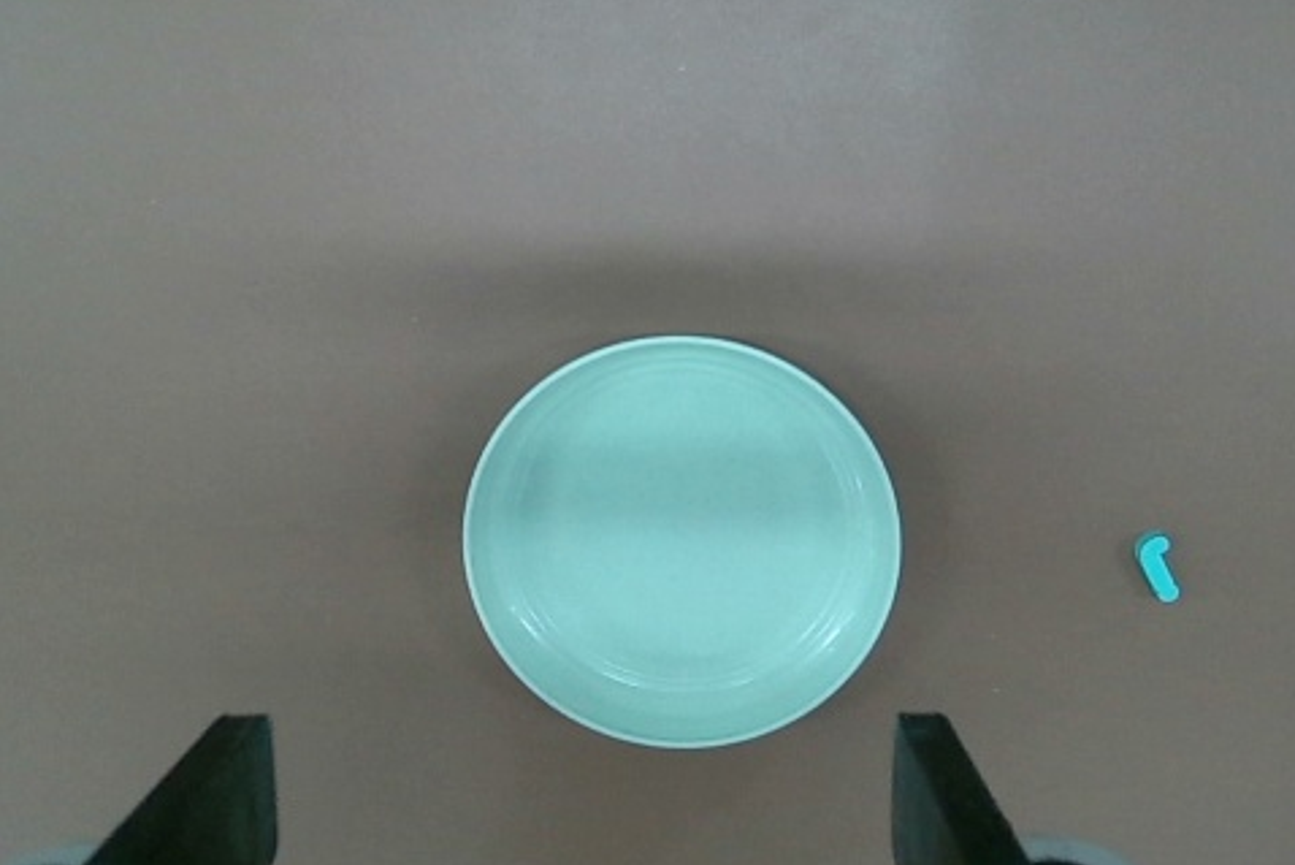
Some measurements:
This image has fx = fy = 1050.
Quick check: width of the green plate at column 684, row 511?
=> 19.7 cm
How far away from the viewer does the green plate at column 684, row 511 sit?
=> 49.4 cm
